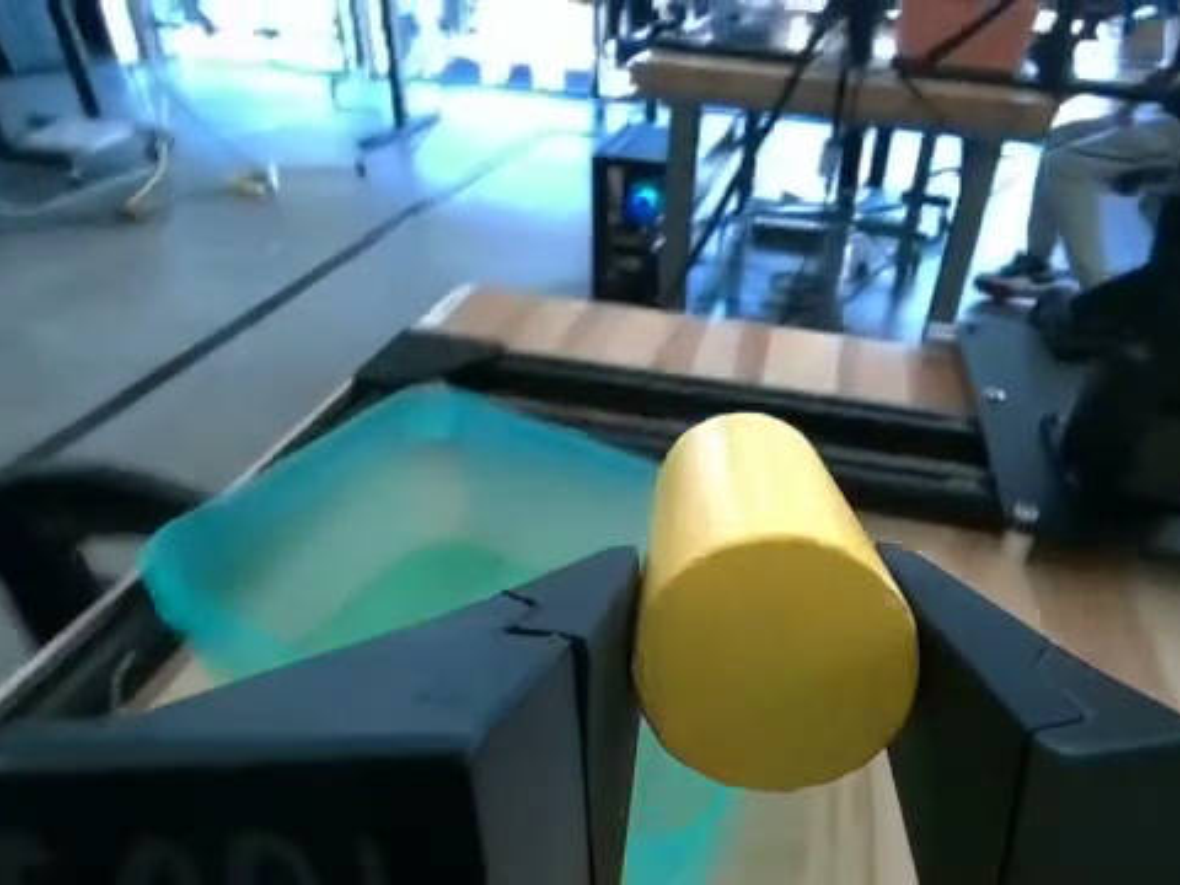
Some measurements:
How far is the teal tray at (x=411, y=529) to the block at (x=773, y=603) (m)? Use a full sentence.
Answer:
The segment joining the teal tray at (x=411, y=529) and the block at (x=773, y=603) has a length of 0.258 metres.
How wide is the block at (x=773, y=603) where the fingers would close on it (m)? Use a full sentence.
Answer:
The width across the block at (x=773, y=603) works out to 0.028 metres.
